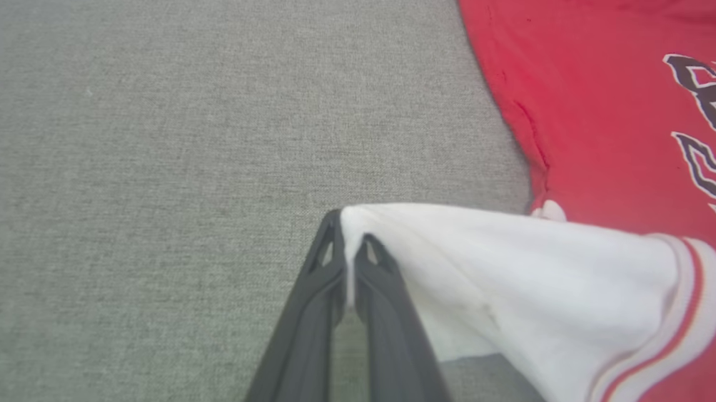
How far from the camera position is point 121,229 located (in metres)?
0.14

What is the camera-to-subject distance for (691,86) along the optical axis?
0.721 ft

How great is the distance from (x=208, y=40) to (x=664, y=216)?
0.869 ft

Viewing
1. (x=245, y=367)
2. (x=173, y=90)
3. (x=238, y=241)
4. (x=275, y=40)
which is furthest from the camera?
(x=275, y=40)

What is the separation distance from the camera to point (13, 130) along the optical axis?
0.17m

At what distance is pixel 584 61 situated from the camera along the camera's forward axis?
0.741 feet

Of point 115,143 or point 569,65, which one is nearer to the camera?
point 115,143

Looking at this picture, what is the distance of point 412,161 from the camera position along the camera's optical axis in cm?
16.8

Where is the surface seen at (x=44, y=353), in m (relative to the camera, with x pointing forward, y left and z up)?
(0.120, 0.110, -0.054)

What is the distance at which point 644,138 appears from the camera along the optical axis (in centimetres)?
18.9

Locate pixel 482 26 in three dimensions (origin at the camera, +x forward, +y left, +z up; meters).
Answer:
(0.235, -0.085, 0.121)

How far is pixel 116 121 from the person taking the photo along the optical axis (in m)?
0.17

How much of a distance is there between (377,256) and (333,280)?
0.01 meters

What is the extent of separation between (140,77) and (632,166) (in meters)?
0.27

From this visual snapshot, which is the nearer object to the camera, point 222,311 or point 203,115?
point 222,311

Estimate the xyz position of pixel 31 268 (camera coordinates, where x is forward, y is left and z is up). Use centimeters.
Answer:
(13.3, 12.8, -2.6)

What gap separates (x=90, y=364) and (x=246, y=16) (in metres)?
0.21

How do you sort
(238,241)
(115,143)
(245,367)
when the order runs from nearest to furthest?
1. (245,367)
2. (238,241)
3. (115,143)

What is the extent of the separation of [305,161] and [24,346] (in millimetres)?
126

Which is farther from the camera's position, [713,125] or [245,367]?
[713,125]

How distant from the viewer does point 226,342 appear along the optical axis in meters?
0.13

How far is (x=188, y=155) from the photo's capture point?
0.16 meters

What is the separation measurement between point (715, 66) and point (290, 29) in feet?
1.00
